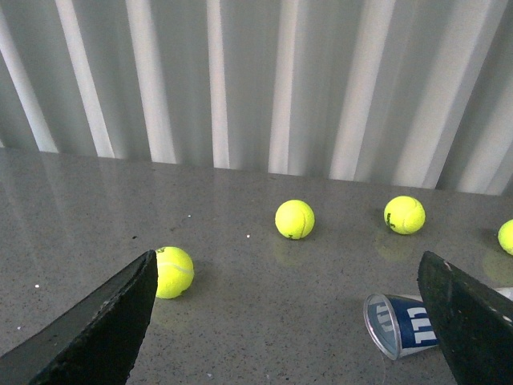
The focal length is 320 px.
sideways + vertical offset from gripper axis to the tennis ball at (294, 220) 55 millimeters right, then 226 millimeters down
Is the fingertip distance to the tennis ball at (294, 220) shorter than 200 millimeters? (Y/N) N
